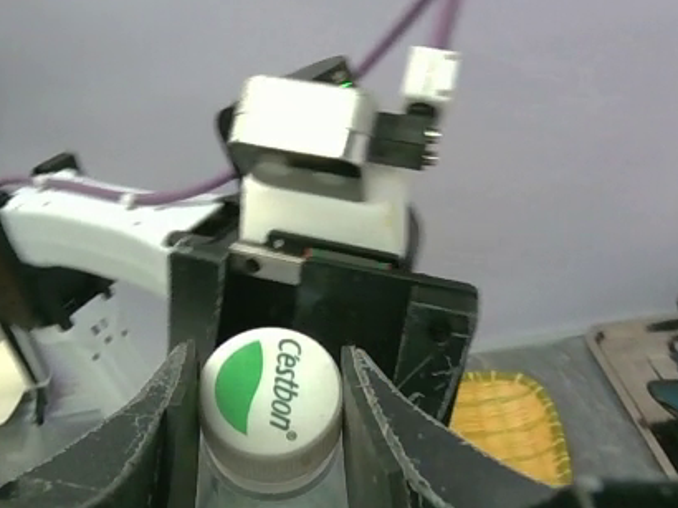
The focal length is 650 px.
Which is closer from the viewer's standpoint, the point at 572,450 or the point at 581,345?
the point at 572,450

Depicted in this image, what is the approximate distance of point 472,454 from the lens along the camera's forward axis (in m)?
0.089

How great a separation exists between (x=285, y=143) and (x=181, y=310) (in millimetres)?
72

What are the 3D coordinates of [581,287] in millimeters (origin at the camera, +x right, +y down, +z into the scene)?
(347, 48, 962)

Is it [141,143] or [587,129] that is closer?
[141,143]

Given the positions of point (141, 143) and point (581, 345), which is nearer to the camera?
point (141, 143)

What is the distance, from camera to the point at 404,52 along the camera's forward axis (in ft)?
2.426

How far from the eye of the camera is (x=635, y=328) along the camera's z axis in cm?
92.5

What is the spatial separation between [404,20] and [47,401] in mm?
694

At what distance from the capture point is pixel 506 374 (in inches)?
32.47

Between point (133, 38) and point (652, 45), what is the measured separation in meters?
0.592

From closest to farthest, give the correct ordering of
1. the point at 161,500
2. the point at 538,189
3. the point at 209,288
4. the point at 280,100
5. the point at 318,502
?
the point at 161,500, the point at 318,502, the point at 280,100, the point at 209,288, the point at 538,189

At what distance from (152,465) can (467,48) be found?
0.736 metres

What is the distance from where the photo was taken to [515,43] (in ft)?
2.489

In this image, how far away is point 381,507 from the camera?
90 millimetres

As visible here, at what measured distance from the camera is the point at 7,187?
1.525 feet

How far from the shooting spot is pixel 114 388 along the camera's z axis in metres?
0.540

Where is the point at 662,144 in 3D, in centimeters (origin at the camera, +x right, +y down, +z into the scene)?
(40.8, -13.8, 85.7)

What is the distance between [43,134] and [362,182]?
0.632 metres

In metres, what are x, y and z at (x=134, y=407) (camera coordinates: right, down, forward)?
(-0.034, 0.025, 0.103)

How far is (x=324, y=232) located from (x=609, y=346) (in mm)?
767

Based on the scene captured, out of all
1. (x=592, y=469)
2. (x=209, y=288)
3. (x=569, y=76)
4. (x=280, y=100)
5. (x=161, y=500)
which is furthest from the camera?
(x=569, y=76)

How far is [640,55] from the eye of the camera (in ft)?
2.589
